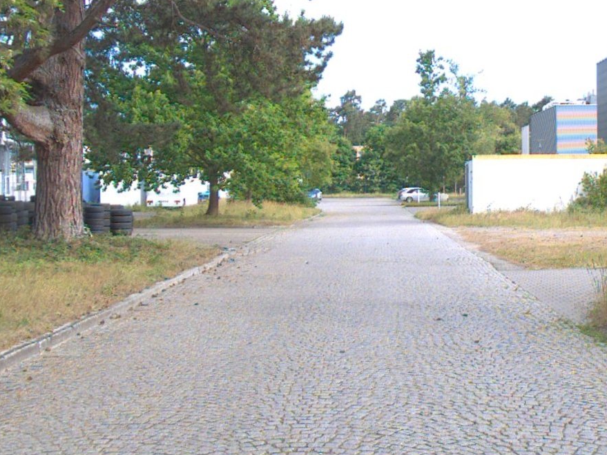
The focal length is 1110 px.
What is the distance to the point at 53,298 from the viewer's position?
1437 cm

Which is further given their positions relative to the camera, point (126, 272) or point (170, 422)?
point (126, 272)

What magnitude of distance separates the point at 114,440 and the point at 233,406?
1.17 meters

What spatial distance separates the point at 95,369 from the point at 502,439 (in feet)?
15.4

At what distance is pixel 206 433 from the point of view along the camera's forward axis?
7.36 metres

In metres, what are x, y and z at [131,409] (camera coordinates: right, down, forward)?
(-1.26, 1.28, 8.44)

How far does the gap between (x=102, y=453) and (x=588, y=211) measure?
41291 millimetres

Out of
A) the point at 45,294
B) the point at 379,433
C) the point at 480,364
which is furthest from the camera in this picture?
the point at 45,294

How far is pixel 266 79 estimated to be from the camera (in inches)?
1133

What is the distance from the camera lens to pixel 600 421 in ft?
24.6

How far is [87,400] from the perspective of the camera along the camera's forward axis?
8812 mm

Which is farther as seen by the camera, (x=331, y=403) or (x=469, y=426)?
(x=331, y=403)

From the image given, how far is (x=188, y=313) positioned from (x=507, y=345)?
5.16 m

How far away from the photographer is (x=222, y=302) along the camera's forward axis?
16.2 m

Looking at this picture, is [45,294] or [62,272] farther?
[62,272]

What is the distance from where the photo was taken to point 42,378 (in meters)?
10.2

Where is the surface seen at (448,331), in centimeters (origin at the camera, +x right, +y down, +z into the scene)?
(161, 110, 1234)

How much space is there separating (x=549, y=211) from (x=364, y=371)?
37.5 m

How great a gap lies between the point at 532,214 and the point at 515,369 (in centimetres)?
3633

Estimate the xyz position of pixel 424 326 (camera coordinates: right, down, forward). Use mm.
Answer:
(1377, 1081, 12654)

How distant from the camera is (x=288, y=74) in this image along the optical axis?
1165 inches

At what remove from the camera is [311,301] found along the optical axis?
1566 centimetres

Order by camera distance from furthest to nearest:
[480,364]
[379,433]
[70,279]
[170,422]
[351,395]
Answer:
[70,279] > [480,364] > [351,395] > [170,422] > [379,433]
